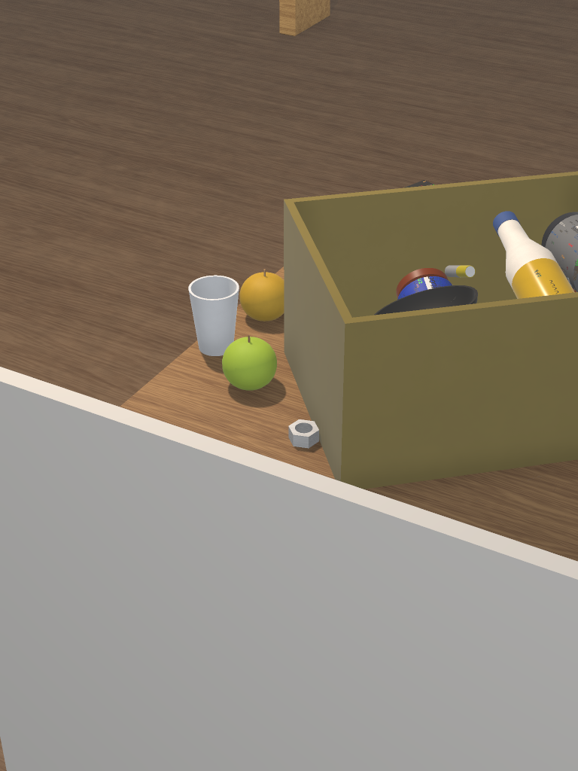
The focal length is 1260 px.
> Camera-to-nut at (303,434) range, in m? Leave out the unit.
1.48
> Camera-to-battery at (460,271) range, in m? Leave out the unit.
1.51
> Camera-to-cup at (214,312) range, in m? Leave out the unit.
1.60
